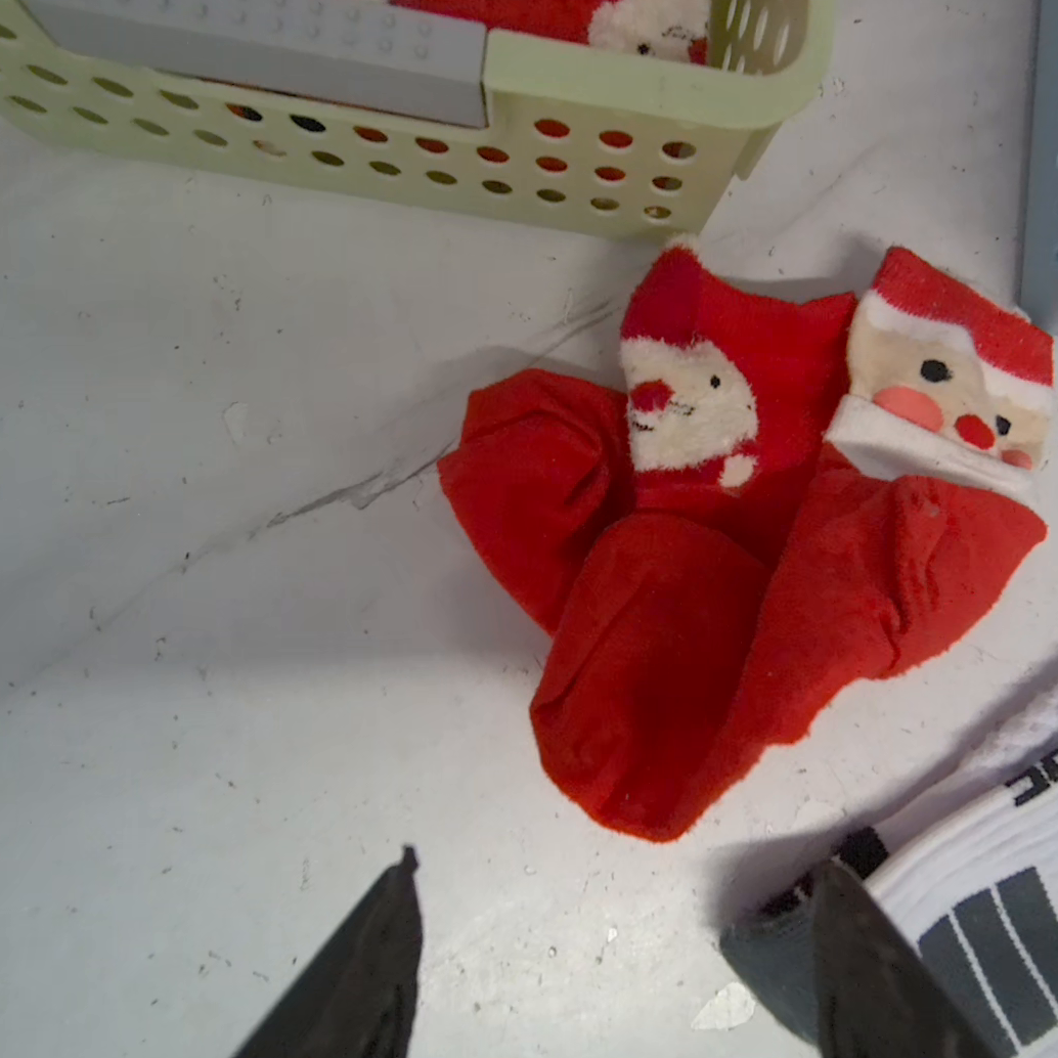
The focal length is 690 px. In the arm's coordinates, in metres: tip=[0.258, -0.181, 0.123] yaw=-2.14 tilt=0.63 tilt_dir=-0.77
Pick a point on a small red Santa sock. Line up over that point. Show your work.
Small red Santa sock: at (734, 364)
Where the gripper would land: (586, 792)
Offset right in the picture ≈ 0.043 m
Offset up in the picture ≈ 0.103 m
Picture right, in the arm's axes = (cos(yaw), sin(yaw)) = (cos(-2.14), sin(-2.14)) = (-0.539, -0.842)
Picture up, in the arm's axes = (-sin(yaw), cos(yaw)) = (0.842, -0.539)
Move = offset right * picture right + offset up * picture up = 0.043 * (-0.539, -0.842) + 0.103 * (0.842, -0.539) = (0.064, -0.092) m
New position = tip + move = (0.258, -0.181) + (0.064, -0.092) = (0.322, -0.273) m
Length of the move = sqrt(0.064^2 + (-0.092)^2) = 0.112 m
Lined up to begin with (within 0.02 m)? 0.112 >= 0.02, so no
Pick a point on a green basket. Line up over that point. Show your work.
Green basket: at (611, 147)
Where the gripper would land: (586, 792)
Offset right in the picture ≈ 0.004 m
Offset up in the picture ≈ 0.139 m
Picture right, in the arm's axes = (cos(yaw), sin(yaw)) = (cos(-2.14), sin(-2.14)) = (-0.539, -0.842)
Picture up, in the arm's axes = (-sin(yaw), cos(yaw)) = (0.842, -0.539)
Move = offset right * picture right + offset up * picture up = 0.004 * (-0.539, -0.842) + 0.139 * (0.842, -0.539) = (0.115, -0.078) m
New position = tip + move = (0.258, -0.181) + (0.115, -0.078) = (0.373, -0.259) m
Length of the move = sqrt(0.115^2 + (-0.078)^2) = 0.139 m
Lined up to begin with (within 0.02 m)? 0.139 >= 0.02, so no
